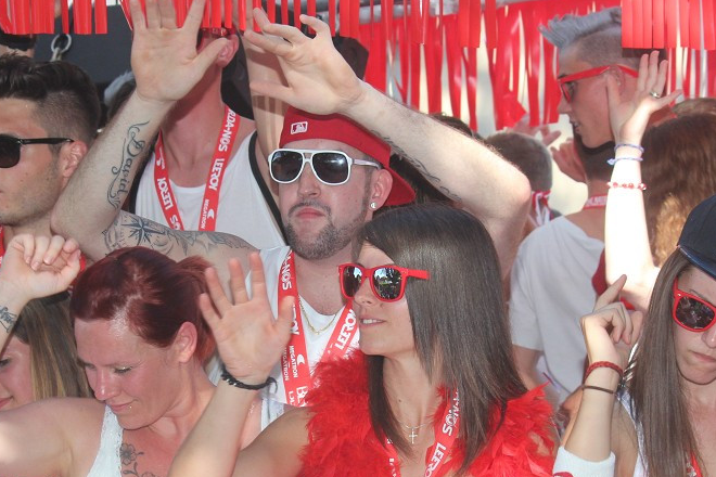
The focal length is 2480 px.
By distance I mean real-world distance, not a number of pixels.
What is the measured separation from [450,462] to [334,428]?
10.3 inches

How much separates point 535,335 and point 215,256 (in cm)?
223

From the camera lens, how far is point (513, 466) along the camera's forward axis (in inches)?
208

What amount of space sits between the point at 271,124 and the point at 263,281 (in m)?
2.43

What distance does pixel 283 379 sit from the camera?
637 cm

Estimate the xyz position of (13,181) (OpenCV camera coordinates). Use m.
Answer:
(-1.00, -0.17, 7.20)

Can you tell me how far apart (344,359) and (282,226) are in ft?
5.24

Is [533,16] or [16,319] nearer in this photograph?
[16,319]

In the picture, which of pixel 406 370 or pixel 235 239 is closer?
pixel 406 370

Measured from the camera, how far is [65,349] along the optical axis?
639 centimetres

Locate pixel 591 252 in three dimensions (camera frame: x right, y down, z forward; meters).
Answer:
(0.80, 0.05, 8.47)

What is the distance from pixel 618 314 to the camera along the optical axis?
17.1ft

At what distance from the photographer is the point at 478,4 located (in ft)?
18.5

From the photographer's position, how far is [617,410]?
539 cm

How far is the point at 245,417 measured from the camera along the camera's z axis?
5057 mm

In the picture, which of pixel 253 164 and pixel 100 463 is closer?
pixel 100 463

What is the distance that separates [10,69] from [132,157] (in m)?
1.24

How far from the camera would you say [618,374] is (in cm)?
500

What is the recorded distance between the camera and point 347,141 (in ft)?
22.1

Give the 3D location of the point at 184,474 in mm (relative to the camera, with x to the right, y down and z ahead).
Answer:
(-351, 479, 5033)

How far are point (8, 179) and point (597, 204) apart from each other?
2310 millimetres

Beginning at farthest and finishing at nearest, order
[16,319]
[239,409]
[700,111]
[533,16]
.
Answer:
1. [533,16]
2. [700,111]
3. [16,319]
4. [239,409]

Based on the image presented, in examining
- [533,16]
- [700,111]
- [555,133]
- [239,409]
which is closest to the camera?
[239,409]
